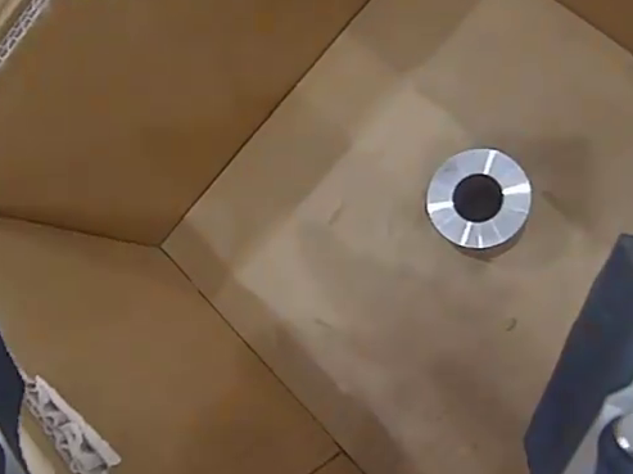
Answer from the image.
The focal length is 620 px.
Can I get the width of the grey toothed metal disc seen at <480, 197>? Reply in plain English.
It measures about 38 millimetres.
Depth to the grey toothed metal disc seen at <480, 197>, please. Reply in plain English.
Looks like 233 millimetres.
